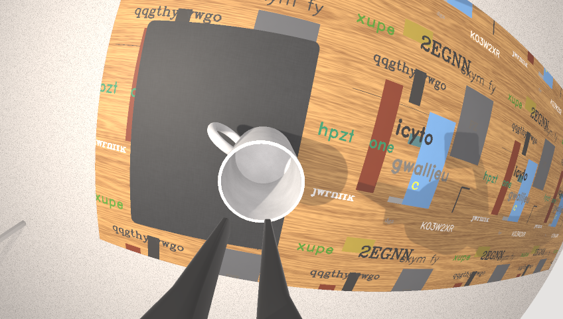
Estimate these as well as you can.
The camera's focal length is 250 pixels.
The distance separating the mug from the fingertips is 21.4 cm.
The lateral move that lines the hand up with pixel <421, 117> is 24.5 cm right.
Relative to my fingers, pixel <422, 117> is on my right.
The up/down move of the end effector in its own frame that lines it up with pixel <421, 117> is 4.5 cm up.
